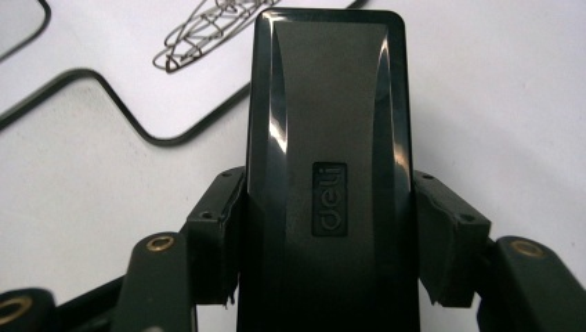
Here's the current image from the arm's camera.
Prompt: Please report the distance between the lens and the black eraser at (325, 139). Use mm. No need to be exact. Use a full sentence.
Response: The distance between the camera and the black eraser at (325, 139) comes out to 78 mm.

Prompt: Please report the distance between the lens and the point at (180, 199). Use mm. No need to be exact. Use a full sentence.
Response: The distance between the camera and the point at (180, 199) comes out to 149 mm.

Prompt: Please report the distance between the lens and the point at (271, 159). Use mm. No need to be exact. Use a full sentence.
Response: The distance between the camera and the point at (271, 159) comes out to 77 mm.

Prompt: Please report the distance between the lens and the point at (324, 245). Use mm. No need to be exact. Use a full sentence.
Response: The distance between the camera and the point at (324, 245) comes out to 74 mm.

Prompt: Please report the distance between the lens and the point at (29, 90). Use mm. No need to be exact. Use a full sentence.
Response: The distance between the camera and the point at (29, 90) comes out to 175 mm.

Prompt: Please report the distance between the lens and the point at (395, 306). Use mm. No need to be exact. Use a full sentence.
Response: The distance between the camera and the point at (395, 306) comes out to 72 mm.

Prompt: Estimate how far from the lens the point at (32, 79) is. Use mm. No need to be exact. Tell me briefly.
Response: The depth of the point at (32, 79) is 178 mm.

Prompt: What is the distance between the point at (32, 79) and the point at (180, 199), measured point to point, in mm? No need to be exact. Use a full sentence.
Response: The point at (180, 199) lies at a distance from the point at (32, 79) of about 124 mm.

